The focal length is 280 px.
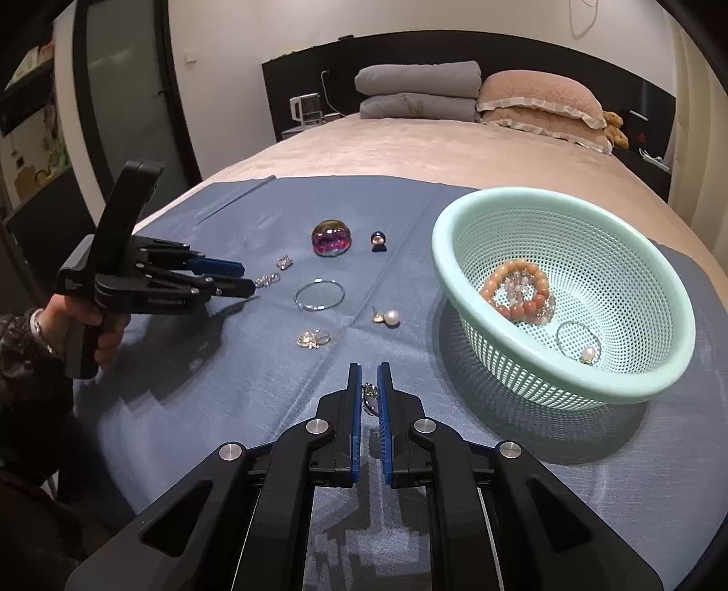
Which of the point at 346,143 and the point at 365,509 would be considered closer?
the point at 365,509

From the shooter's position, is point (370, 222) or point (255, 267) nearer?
point (255, 267)

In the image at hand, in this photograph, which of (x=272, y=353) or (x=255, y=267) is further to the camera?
(x=255, y=267)

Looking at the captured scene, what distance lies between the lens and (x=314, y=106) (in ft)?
4.786

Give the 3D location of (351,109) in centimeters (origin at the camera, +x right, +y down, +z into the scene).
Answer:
(-7.8, -128.1, 156.2)

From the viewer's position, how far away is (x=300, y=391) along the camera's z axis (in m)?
0.174

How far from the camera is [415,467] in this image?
0.060m

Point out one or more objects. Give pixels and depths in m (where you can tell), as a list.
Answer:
- small gold earring (370, 397)
- blue cloth (228, 364): 0.194 m
- coral bead bracelet (514, 291)
- mint basket (655, 382)

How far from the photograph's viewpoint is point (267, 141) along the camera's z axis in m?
1.923

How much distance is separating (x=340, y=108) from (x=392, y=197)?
5.571 feet

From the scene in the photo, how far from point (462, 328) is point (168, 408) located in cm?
24.0

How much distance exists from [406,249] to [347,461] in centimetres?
23.8

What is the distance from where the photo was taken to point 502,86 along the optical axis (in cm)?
88.8

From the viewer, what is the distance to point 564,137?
850 mm

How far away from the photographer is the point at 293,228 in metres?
0.339

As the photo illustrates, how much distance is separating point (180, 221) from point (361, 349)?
1.527ft

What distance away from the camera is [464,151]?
1.830 feet

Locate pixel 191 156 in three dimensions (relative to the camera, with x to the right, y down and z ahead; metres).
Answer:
(-1.104, -0.932, 1.385)
